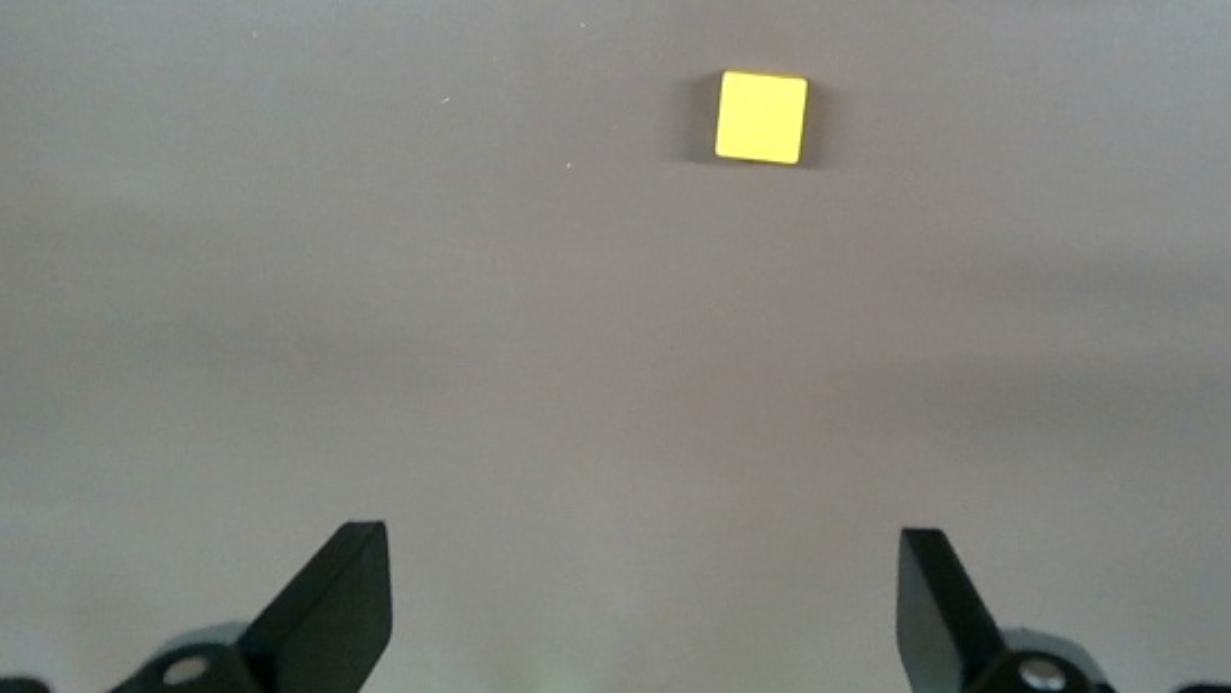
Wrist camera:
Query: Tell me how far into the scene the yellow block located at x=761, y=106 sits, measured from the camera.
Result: About 50.7 cm.
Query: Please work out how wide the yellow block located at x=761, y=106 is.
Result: About 4.8 cm.
